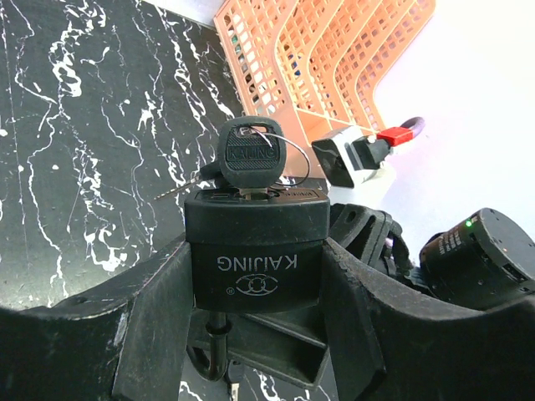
Prompt: Answer with the object that is smaller in real life, the black padlock or the key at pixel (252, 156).
Response: The key.

Prompt: To place the key at the black padlock, would a person move it down or up in the picture?
Response: Down.

